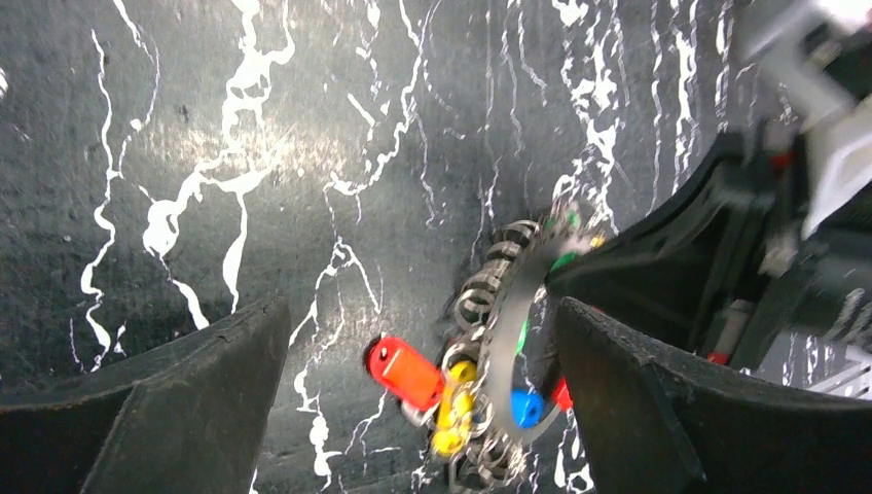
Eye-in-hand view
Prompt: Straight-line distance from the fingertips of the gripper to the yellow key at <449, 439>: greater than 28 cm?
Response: No.

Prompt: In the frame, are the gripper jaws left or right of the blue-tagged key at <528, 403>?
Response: Left.

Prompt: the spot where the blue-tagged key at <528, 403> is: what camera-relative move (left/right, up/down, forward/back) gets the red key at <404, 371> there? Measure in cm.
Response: Right by 7.1 cm, down by 3.3 cm, forward by 4.7 cm.

